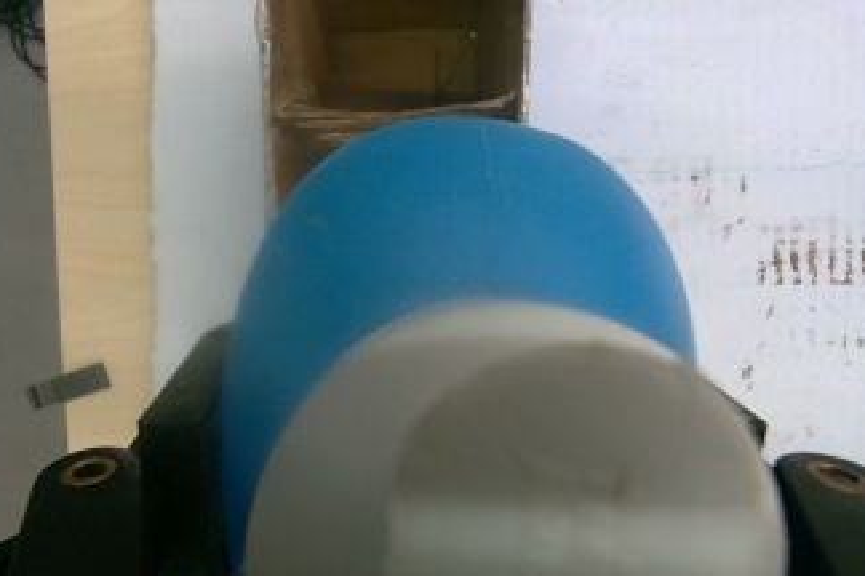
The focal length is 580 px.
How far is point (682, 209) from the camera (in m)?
0.385
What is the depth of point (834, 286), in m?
0.384
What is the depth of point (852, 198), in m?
0.378
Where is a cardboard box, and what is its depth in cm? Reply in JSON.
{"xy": [375, 62], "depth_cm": 38.3}
